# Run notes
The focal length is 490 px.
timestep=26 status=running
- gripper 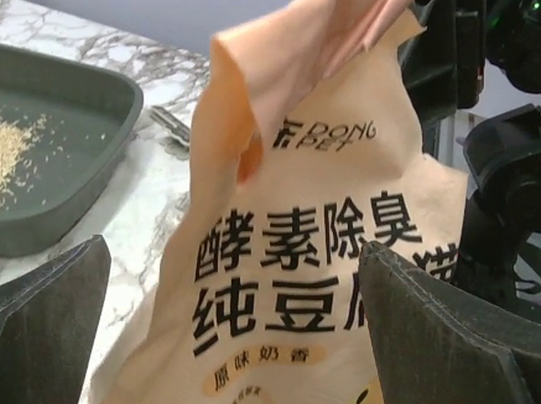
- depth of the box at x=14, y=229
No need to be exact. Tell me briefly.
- About 0.35 m from the camera.
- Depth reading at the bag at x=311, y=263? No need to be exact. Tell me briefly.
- Looks like 0.18 m.
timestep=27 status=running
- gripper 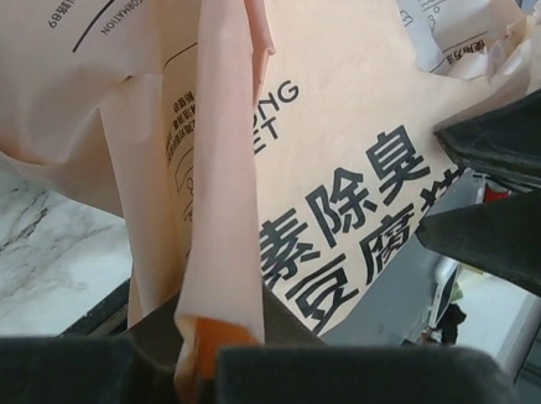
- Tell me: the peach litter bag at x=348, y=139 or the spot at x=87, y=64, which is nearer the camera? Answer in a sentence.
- The spot at x=87, y=64 is nearer the lens.
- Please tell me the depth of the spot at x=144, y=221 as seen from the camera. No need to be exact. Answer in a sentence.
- It's roughly 0.12 m from the lens.
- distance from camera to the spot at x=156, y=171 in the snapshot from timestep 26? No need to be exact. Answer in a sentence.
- It's roughly 0.51 m from the lens.
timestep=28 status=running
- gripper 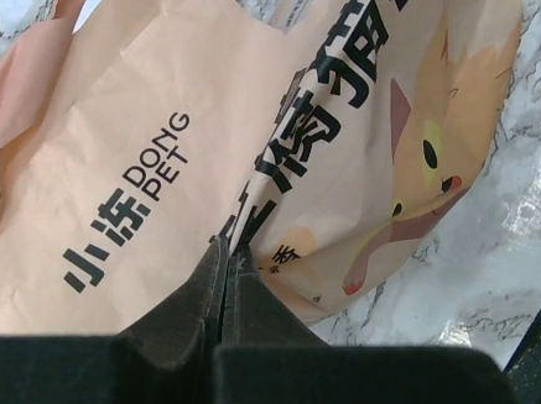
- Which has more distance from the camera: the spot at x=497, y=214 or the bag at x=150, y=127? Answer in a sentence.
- The spot at x=497, y=214 is the farther one.
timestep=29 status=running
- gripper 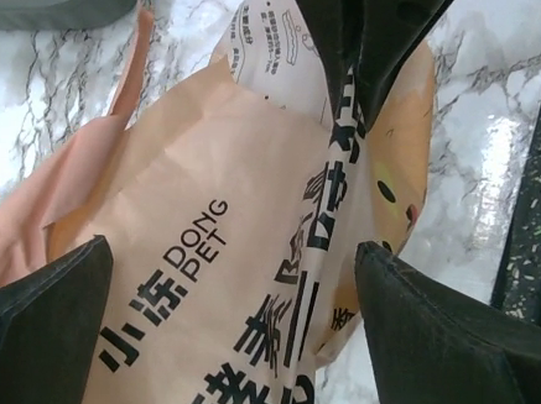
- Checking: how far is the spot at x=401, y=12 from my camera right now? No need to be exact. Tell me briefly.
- Maybe 0.11 m.
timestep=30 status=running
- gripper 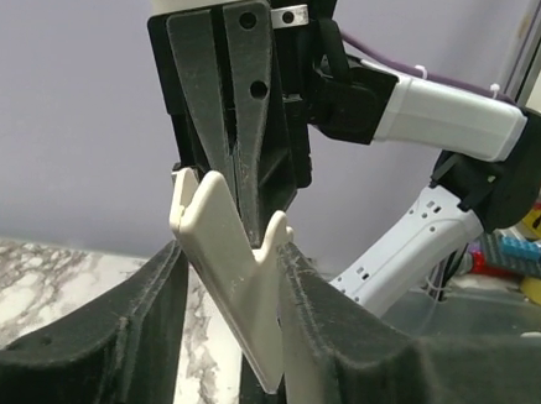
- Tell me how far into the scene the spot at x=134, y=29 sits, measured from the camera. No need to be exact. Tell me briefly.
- Roughly 0.68 m.
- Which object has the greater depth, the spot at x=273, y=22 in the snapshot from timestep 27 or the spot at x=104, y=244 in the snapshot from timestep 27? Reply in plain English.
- The spot at x=104, y=244 in the snapshot from timestep 27, by depth.
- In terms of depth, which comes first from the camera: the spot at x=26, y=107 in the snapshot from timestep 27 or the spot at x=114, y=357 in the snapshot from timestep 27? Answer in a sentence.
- It looks like the spot at x=114, y=357 in the snapshot from timestep 27 is nearer.
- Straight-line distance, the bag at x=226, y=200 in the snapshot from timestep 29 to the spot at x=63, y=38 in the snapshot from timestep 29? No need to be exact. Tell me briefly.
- Around 0.26 m.
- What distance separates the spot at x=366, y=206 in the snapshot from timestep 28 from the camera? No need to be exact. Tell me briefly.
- Approximately 0.16 m.
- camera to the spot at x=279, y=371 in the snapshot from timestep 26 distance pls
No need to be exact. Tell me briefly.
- Estimated at 0.19 m.
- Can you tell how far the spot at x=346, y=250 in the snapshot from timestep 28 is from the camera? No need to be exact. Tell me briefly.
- 0.17 m, roughly.
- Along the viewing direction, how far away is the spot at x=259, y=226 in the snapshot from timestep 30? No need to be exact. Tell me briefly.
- About 0.20 m.
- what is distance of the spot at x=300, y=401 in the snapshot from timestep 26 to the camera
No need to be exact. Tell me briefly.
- Somewhere near 0.20 m.
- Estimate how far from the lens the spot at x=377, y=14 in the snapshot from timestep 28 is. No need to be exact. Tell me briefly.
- About 0.14 m from the camera.
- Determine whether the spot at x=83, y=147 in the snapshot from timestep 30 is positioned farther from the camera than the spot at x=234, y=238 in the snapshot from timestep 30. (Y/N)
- Y
